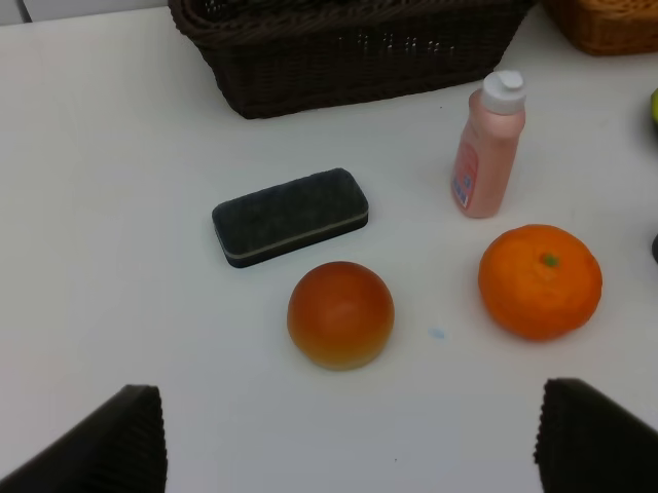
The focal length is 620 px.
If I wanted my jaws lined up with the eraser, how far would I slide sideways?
3.2 cm to the left
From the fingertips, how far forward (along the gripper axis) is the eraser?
29.3 cm
